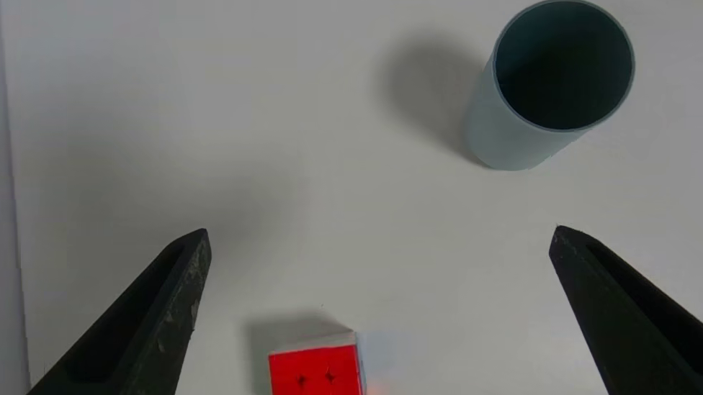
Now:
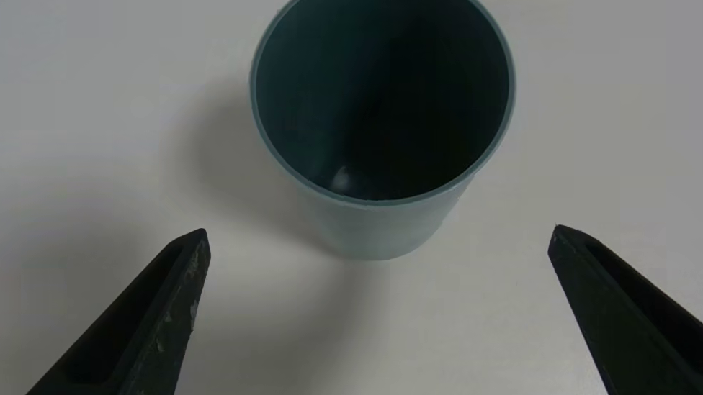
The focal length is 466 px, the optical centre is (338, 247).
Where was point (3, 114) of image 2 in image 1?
[257, 29]
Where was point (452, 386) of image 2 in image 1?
[533, 262]
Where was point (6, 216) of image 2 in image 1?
[254, 102]
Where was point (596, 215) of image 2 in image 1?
[653, 173]
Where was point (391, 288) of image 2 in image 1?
[506, 195]
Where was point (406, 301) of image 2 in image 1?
[514, 205]
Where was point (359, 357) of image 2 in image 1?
[477, 234]
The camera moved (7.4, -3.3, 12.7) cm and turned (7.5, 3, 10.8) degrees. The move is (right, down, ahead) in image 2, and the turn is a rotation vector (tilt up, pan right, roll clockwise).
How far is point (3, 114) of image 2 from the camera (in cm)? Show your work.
In image 1: (257, 29)
Lens distortion: small
With the camera's turn undone = (257, 29) rotated by (-7.5, -3, -10.8) degrees = (204, 117)
Parallax in x = 204 − 3 = 201 px
Pixels from centre = 204 − 338 = -134 px
Depth = (focal length × move right − pixels from centre × move ahead) ÷ parallax = (466 × 7.4 − (-134) × 12.7) ÷ 201 = (3448.4 − (-1701.8)) ÷ 201 = 5150.2 ÷ 201 = 25.6 cm
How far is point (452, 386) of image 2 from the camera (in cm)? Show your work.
In image 1: (533, 262)
Lens distortion: small
With the camera's turn undone = (533, 262) rotated by (-7.5, -3, -10.8) degrees = (511, 288)
Parallax in y = 288 − 386 = -98 px
Pixels from centre = 288 − 247 = 41 px
Depth = (focal length × move down − pixels from centre × move ahead) ÷ parallax = (466 × (-3.3) − 41 × 12.7) ÷ (-98) = (-1537.8 − 520.7) ÷ (-98) = -2058.5 ÷ (-98) = 21.0 cm
